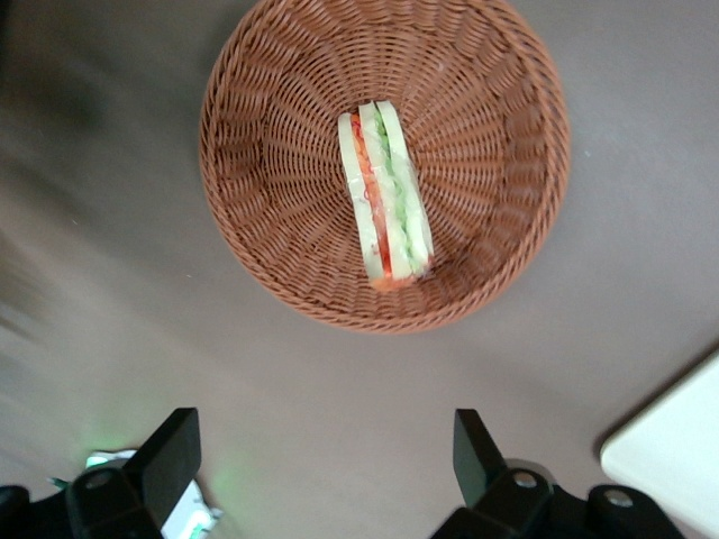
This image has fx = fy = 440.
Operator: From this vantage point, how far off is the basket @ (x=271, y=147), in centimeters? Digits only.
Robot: 39.1
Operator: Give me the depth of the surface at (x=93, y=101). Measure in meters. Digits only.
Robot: 0.410
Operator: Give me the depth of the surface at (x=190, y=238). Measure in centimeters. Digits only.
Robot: 45.6
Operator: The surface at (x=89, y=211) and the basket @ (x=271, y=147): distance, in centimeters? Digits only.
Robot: 22.4
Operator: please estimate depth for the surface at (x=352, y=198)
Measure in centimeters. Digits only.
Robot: 32.3
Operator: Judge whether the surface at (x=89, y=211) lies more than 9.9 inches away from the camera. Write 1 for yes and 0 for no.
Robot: 1
